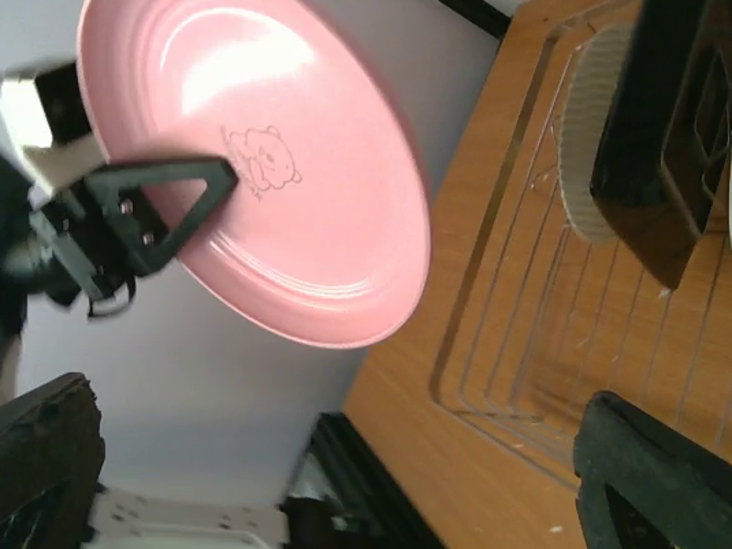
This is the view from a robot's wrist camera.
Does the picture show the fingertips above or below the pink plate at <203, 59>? below
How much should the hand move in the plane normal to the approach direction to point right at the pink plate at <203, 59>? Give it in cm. left by 6.3 cm, then up by 2.7 cm
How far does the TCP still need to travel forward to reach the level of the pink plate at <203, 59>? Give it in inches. 6.9 in
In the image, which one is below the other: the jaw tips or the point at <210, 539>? the point at <210, 539>
